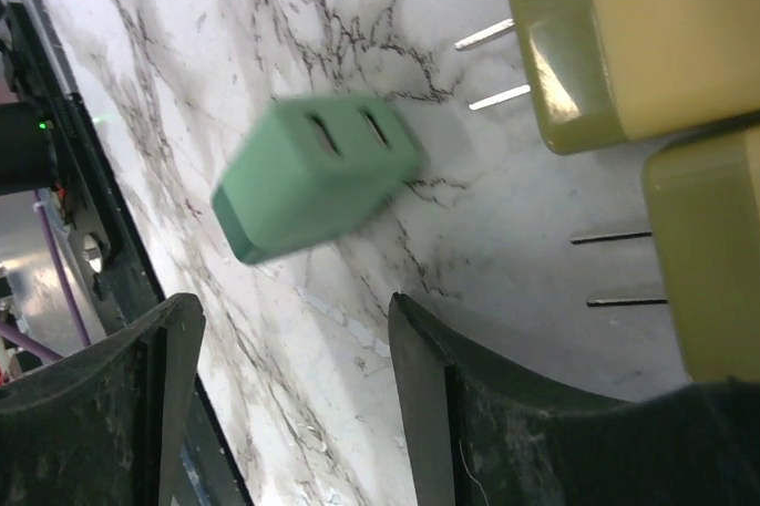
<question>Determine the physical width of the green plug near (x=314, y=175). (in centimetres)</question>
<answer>5.8 centimetres</answer>
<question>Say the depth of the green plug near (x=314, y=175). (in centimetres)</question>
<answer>11.0 centimetres</answer>
